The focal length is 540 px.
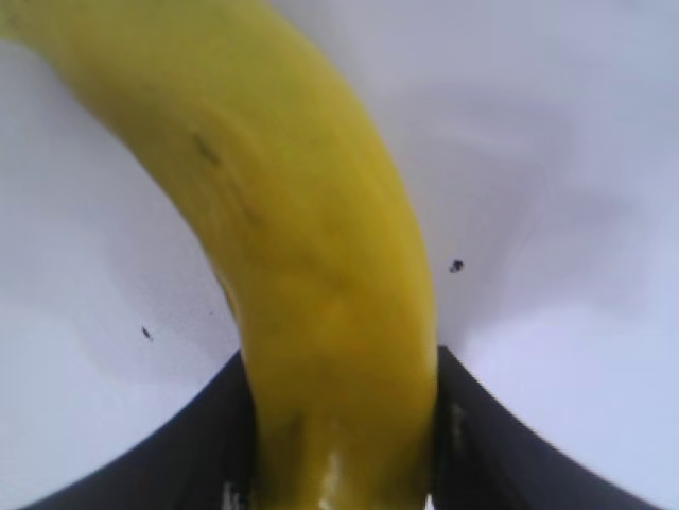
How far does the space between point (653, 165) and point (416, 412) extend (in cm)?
7.5

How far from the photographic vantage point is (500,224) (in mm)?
121

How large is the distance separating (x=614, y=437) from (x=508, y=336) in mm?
38

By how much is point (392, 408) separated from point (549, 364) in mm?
56

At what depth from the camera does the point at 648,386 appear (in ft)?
0.43

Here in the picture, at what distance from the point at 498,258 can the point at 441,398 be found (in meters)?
0.04

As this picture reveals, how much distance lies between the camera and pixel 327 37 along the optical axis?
11.0cm

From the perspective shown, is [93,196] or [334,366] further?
[93,196]

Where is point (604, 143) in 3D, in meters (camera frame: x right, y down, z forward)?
(0.056, -0.021, 0.117)

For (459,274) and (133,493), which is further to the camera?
(459,274)

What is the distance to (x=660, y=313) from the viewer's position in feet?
0.41

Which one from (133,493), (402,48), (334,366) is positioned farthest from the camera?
(402,48)

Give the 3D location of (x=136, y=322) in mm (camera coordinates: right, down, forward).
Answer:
(-47, 18, 125)

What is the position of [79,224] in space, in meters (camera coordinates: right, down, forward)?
(-0.057, -0.004, 0.119)

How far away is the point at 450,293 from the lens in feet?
0.41

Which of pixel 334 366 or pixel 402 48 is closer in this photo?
pixel 334 366

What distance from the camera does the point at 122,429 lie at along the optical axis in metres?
0.13

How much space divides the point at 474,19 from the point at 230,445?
0.302 ft

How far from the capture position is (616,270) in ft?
0.41

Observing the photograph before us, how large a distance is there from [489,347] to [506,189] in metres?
0.04

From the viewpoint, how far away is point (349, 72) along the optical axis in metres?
0.11

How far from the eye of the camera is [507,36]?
11.1 cm

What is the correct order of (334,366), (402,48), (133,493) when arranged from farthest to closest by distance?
(402,48)
(334,366)
(133,493)
